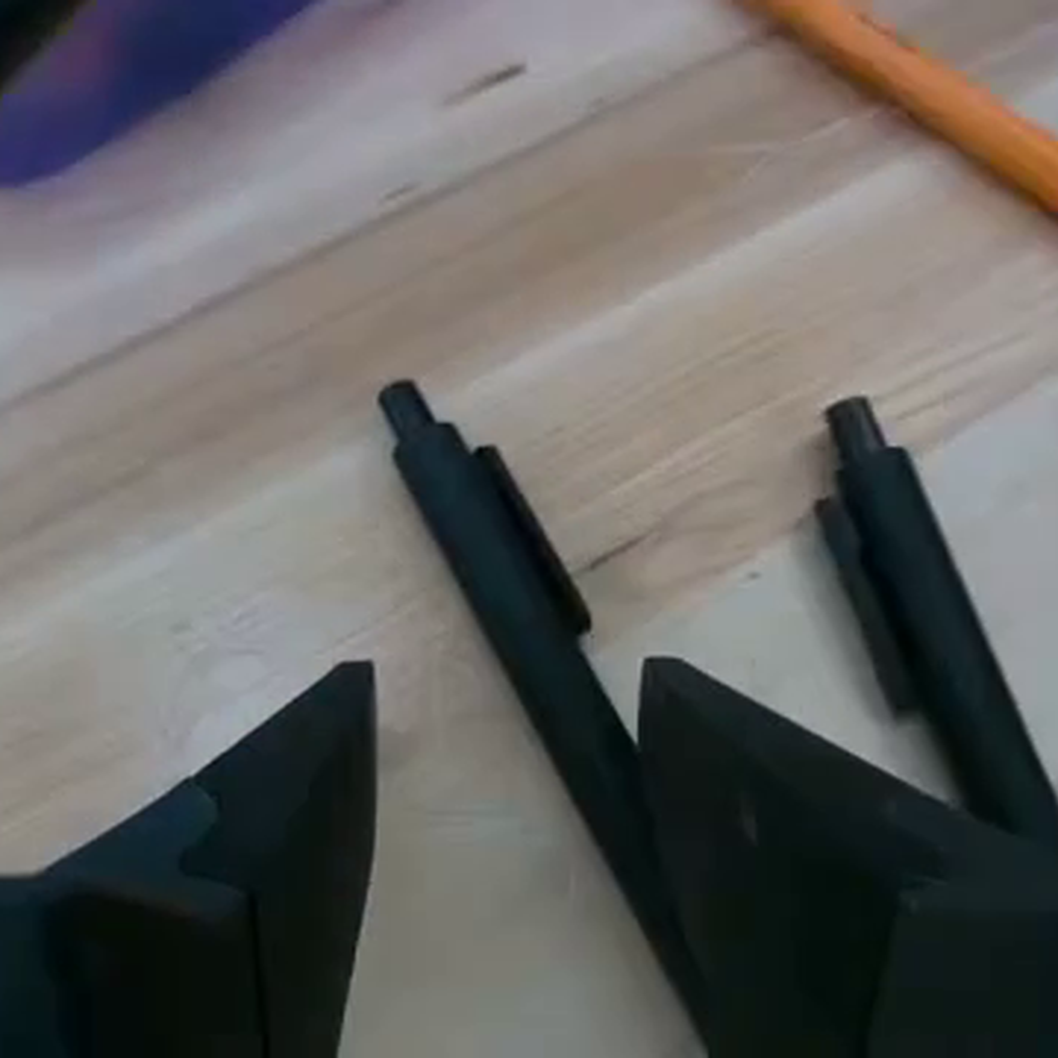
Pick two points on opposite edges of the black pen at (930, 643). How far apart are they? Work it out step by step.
Real span: about 1.4 cm
Edges: (876, 667), (979, 623)
Span in pixels = sqrt((979 - 876)^2 + (667 - 623)^2) = 112 px
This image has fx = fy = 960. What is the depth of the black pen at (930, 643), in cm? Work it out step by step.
Distance from the camera = focal length * real span / span in pixels = 960 * 1.4 / 112 = 12.0 cm
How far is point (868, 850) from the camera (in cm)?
6.3
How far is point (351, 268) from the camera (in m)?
0.15
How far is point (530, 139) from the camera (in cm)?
16.4
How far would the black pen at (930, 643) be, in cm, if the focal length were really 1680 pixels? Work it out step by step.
Distance from the camera = focal length * real span / span in pixels = 1680 * 1.4 / 112 = 21.0 cm
